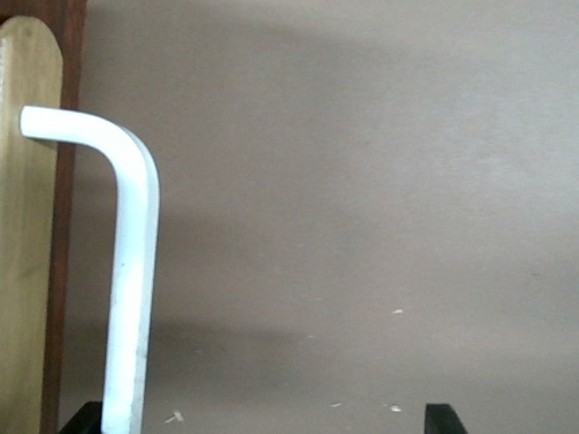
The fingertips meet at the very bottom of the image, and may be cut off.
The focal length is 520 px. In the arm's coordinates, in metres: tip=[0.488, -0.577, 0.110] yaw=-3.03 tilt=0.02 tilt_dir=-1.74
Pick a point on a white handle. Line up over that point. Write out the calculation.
White handle: at (128, 155)
Going straight down, the gripper lands at: (284, 333)
Error right in the image: about -0.032 m
Error up in the image: about 0.085 m
Image right, in the arm's axes = (cos(yaw), sin(yaw)) = (cos(-3.03), sin(-3.03)) = (-0.994, -0.111)
Image up, in the arm's axes = (-sin(yaw), cos(yaw)) = (0.111, -0.994)
Move = error right * image right + error up * image up = -0.032 * (-0.994, -0.111) + 0.085 * (0.111, -0.994) = (0.041, -0.081) m
Target = tip + move = (0.488, -0.577) + (0.041, -0.081) = (0.529, -0.658) m
Length of the move = sqrt(0.041^2 + (-0.081)^2) = 0.091 m
Lined up before moving (within 0.02 m)? 0.091 >= 0.02, so no
